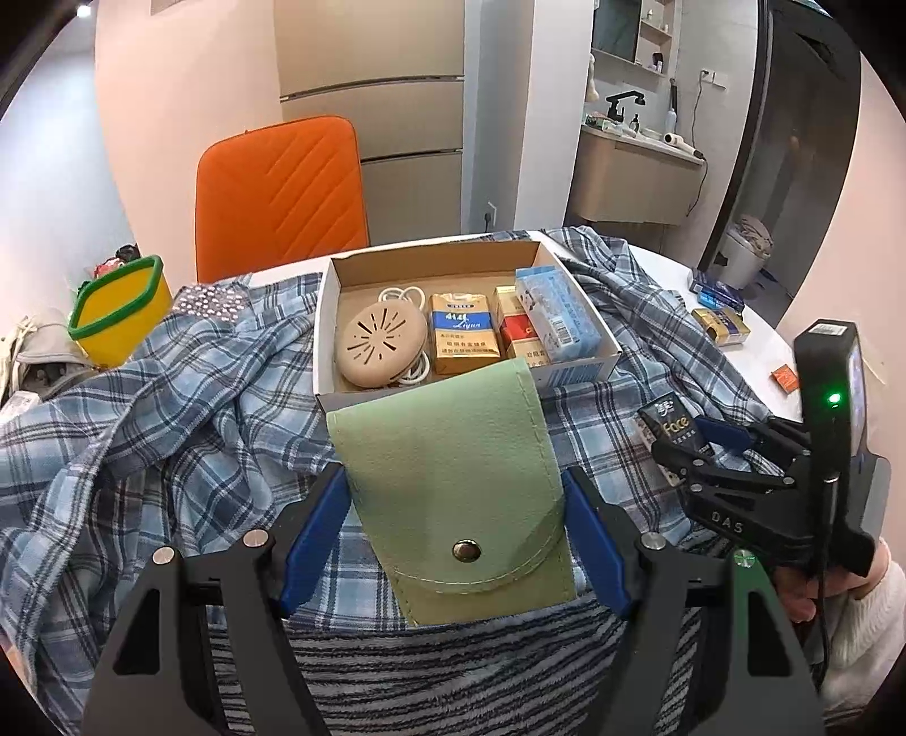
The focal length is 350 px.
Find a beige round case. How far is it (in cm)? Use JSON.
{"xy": [380, 343], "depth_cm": 27.3}
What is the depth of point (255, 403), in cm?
25.6
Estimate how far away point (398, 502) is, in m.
0.10
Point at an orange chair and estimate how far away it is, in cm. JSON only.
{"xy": [281, 193], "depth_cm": 50.7}
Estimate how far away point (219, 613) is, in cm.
14.5
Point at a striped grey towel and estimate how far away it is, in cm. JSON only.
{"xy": [453, 674], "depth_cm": 12.0}
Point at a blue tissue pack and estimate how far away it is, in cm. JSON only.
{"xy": [558, 315], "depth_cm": 25.5}
